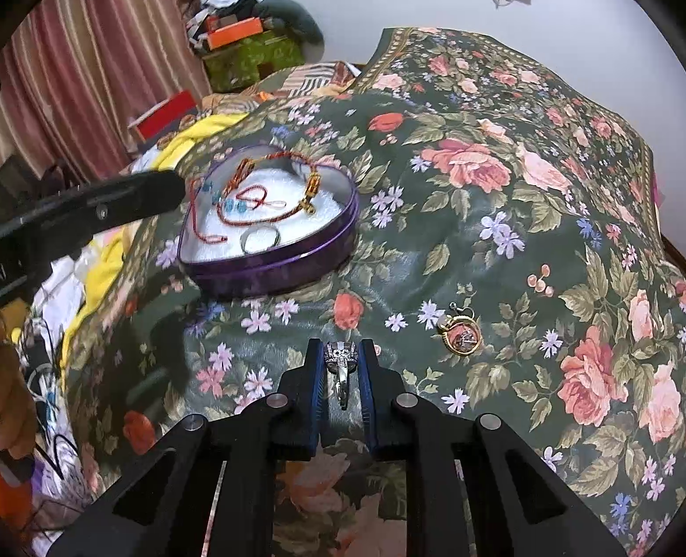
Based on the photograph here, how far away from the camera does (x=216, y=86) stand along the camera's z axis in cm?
121.3

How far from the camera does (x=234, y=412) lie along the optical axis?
109 mm

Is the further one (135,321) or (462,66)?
(462,66)

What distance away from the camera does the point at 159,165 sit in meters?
0.348

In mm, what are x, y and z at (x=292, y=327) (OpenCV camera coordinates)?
(-25, 24, 134)

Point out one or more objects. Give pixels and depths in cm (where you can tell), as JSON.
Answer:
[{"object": "braided red-and-gold bracelet", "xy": [274, 162]}, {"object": "purple heart-shaped tin", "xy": [274, 263], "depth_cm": 12.7}, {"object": "red cord", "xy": [252, 197]}, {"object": "small gold pendant", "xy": [462, 336], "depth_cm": 12.8}, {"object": "silver ring", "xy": [341, 358]}, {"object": "plain ring", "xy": [260, 239]}]

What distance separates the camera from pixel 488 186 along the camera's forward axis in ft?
0.471

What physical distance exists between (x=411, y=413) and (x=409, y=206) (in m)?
0.123

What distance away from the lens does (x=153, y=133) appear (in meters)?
0.747

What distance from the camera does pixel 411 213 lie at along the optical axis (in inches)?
6.18

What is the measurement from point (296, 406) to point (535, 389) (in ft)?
0.399

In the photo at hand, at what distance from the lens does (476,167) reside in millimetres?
154

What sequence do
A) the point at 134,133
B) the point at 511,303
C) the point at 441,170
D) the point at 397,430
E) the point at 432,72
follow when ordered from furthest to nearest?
the point at 134,133
the point at 432,72
the point at 441,170
the point at 511,303
the point at 397,430

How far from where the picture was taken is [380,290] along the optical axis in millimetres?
144

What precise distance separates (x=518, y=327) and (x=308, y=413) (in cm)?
11.7

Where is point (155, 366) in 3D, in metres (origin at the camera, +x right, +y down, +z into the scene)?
(-0.100, 0.047, 0.115)

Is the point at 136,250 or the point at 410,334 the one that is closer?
the point at 410,334

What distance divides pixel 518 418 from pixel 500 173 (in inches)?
5.87
